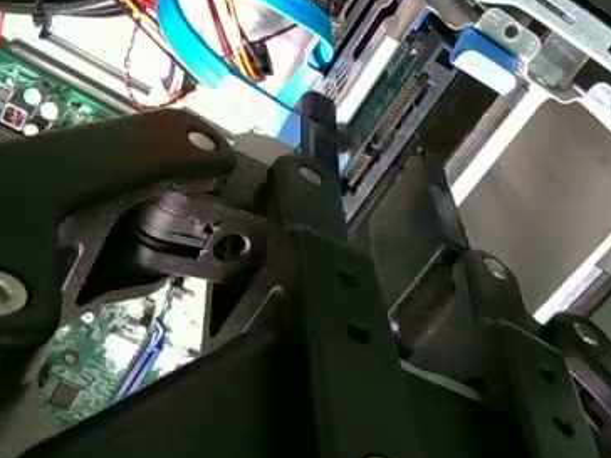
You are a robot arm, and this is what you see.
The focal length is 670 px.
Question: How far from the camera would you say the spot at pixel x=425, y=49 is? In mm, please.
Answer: ~168 millimetres.

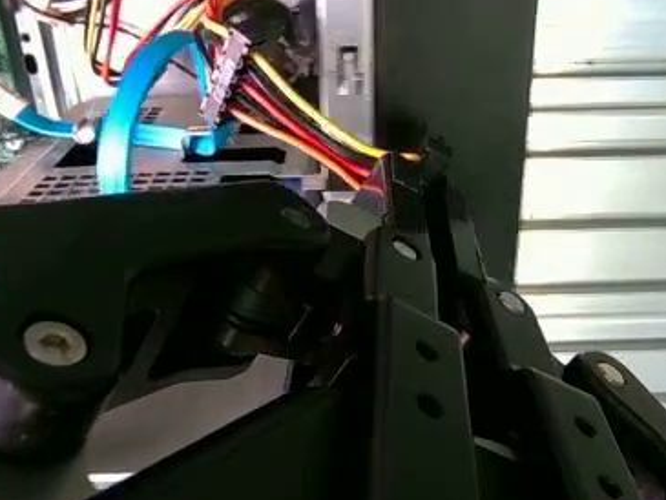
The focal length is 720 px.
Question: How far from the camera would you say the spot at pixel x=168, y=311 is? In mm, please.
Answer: ~99 millimetres.

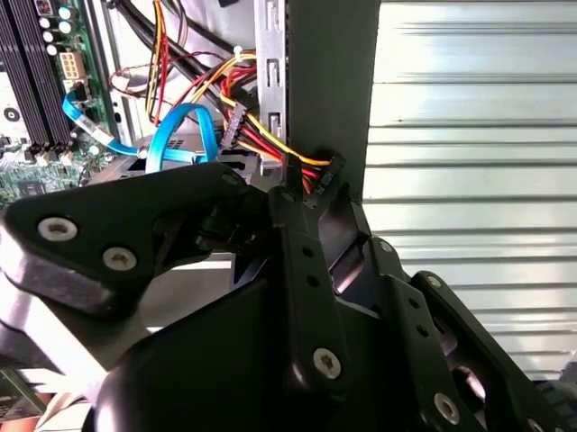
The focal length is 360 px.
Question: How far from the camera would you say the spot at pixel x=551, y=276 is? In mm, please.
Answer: ~423 millimetres.

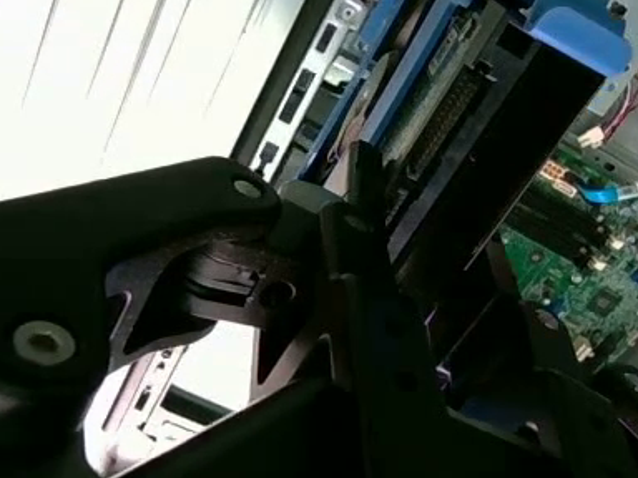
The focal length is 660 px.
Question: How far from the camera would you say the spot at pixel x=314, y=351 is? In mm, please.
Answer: ~98 millimetres.

